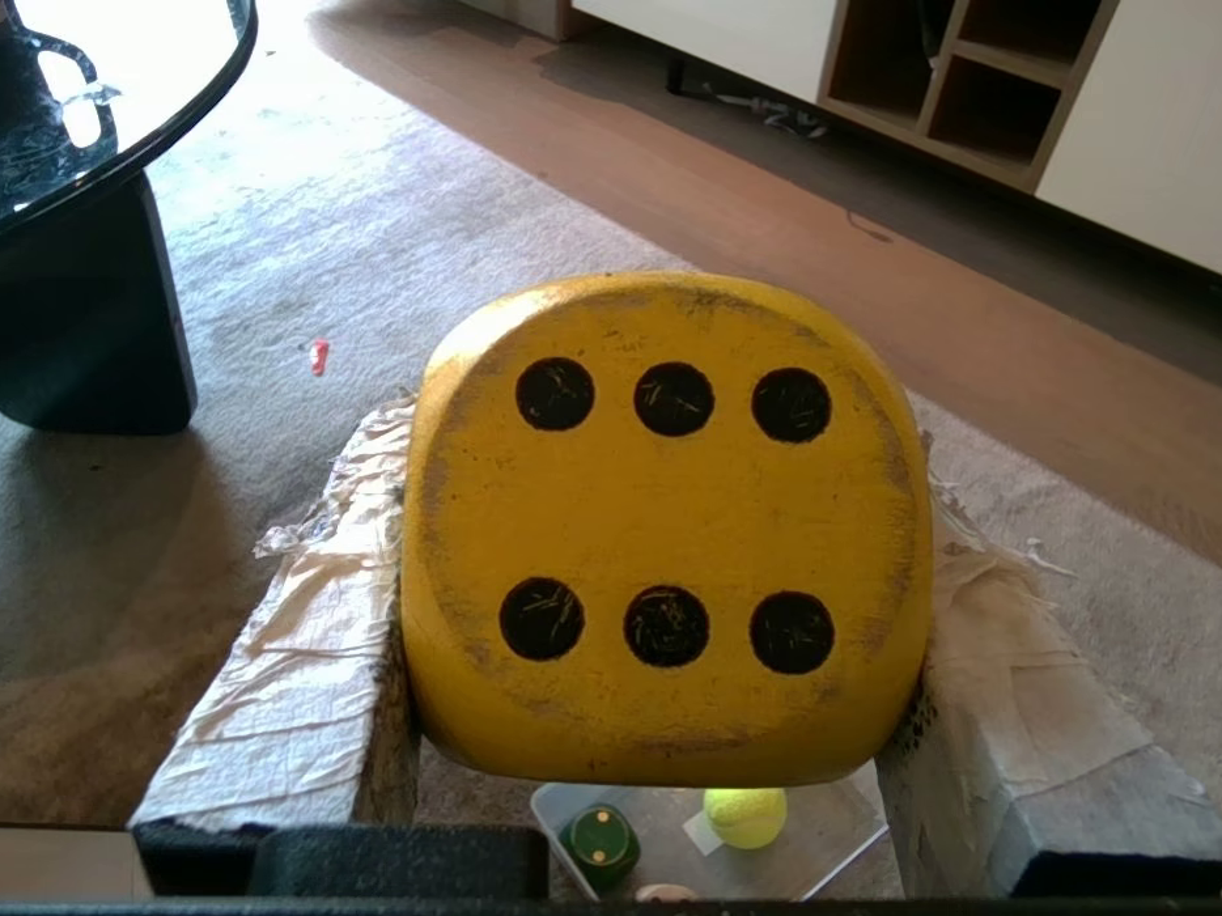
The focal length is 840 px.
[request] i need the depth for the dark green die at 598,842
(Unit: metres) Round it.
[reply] Approx. 0.66 m
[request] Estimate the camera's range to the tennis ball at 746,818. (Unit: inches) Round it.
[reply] Approx. 26 in
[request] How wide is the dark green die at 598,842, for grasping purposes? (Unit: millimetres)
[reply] Approx. 50 mm
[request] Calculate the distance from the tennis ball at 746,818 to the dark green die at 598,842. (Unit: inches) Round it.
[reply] Approx. 5 in
